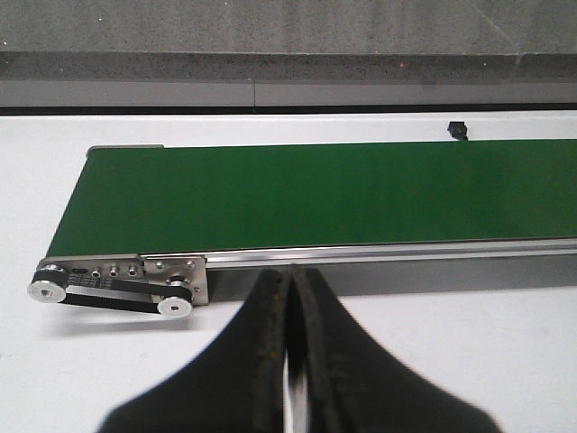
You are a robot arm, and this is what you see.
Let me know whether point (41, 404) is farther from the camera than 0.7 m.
no

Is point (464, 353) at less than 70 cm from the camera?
yes

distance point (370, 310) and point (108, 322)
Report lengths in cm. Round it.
24 cm

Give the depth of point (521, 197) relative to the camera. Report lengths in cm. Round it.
42 cm

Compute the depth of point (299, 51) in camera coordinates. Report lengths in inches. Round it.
24 in

